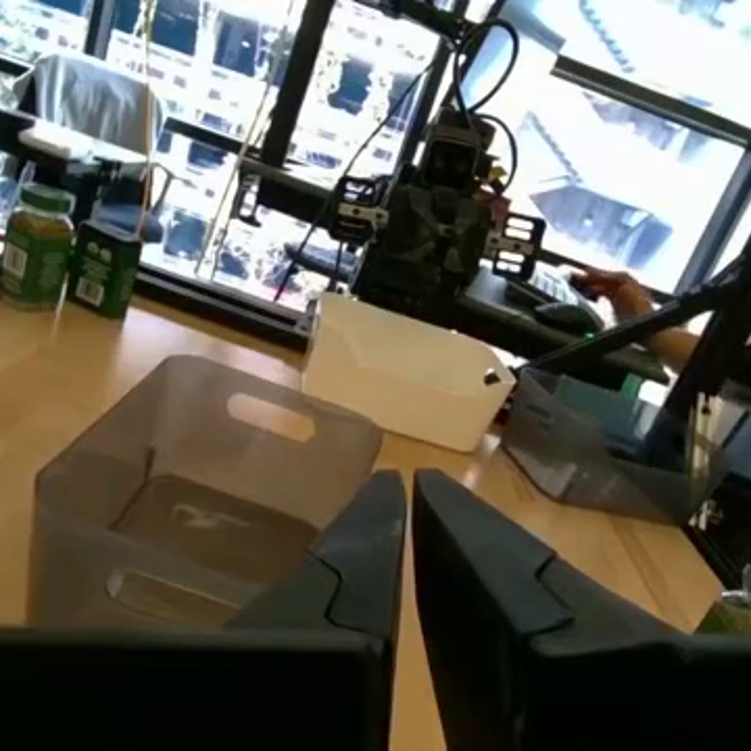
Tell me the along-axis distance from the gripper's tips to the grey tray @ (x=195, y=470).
Around 30.0 cm.
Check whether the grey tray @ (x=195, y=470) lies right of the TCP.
No.
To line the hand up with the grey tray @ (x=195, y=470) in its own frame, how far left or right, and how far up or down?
Left: 10.9 cm / down: 14.9 cm.
